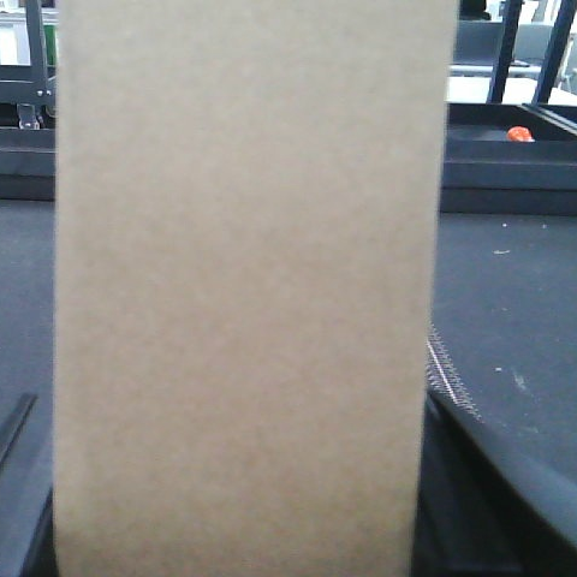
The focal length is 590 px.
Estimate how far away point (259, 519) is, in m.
0.084
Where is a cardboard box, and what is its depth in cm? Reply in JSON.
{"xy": [247, 241], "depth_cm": 7.6}
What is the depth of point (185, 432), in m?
0.081
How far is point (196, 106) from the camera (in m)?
0.075
